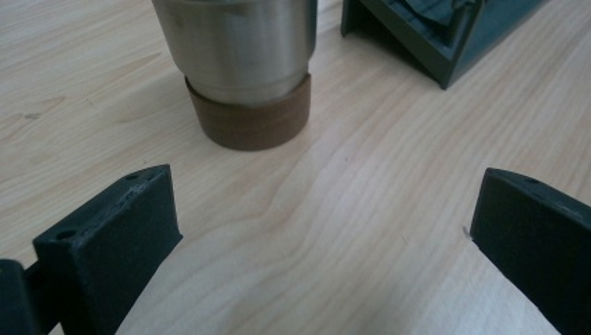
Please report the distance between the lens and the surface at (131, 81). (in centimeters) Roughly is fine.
That's 21cm.

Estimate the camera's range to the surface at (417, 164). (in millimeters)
Somewhere near 163mm.

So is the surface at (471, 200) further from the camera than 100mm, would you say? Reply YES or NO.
YES

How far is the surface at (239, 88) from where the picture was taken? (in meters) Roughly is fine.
Maybe 0.14m.

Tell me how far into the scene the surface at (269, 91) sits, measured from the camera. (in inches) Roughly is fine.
I'd estimate 6in.

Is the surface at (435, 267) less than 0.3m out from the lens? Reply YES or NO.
YES

